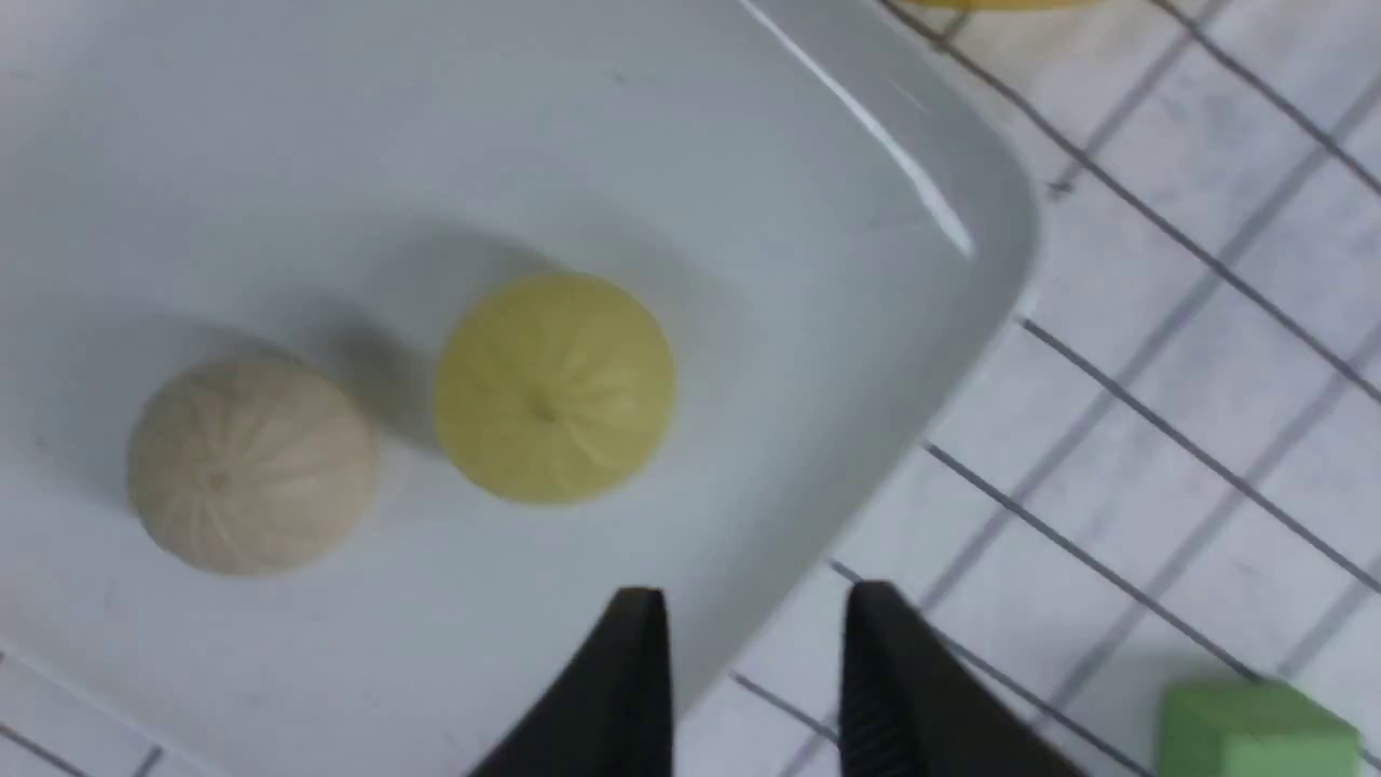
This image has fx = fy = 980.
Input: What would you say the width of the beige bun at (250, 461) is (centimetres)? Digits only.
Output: 5.1
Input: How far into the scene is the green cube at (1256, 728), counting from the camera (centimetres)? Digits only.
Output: 24.4
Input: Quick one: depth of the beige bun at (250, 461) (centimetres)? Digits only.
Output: 20.9
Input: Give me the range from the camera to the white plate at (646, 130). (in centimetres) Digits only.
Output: 23.7
